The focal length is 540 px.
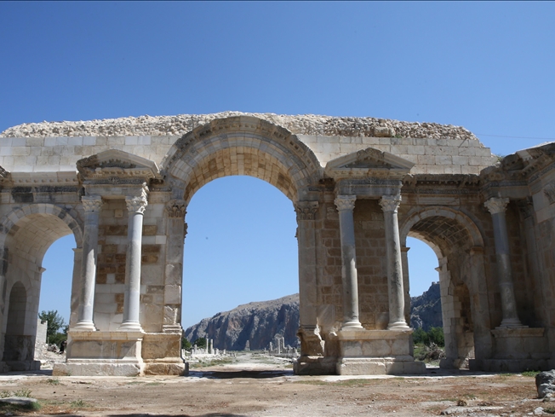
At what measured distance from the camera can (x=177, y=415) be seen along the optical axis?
679 cm

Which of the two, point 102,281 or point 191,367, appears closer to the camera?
point 102,281

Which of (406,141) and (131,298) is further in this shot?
(406,141)

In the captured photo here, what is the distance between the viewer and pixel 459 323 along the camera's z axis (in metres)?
18.8

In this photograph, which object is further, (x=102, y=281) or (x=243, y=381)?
(x=102, y=281)

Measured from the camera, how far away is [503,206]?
53.6 feet

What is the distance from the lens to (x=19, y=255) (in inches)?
673

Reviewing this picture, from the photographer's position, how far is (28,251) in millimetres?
17743

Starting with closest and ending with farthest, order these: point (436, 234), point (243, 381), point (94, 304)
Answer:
1. point (243, 381)
2. point (94, 304)
3. point (436, 234)

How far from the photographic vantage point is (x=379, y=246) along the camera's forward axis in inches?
633

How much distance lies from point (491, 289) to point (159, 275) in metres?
9.98

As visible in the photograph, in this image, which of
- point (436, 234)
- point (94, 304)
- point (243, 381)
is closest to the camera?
point (243, 381)

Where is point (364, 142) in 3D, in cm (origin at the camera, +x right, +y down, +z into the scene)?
(280, -211, 1742)

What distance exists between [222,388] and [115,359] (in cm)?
439

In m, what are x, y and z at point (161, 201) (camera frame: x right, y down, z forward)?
(-3.47, -0.20, 15.85)

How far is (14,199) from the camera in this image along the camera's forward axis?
15978 mm

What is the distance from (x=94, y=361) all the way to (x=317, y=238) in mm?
7039

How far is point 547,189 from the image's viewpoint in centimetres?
1555

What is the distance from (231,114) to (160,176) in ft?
10.5

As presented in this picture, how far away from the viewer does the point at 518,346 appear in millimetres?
15252

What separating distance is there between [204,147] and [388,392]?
9.46 m

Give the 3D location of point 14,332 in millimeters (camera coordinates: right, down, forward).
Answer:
(-8628, 4044, 17185)

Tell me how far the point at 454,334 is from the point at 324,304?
20.3 ft
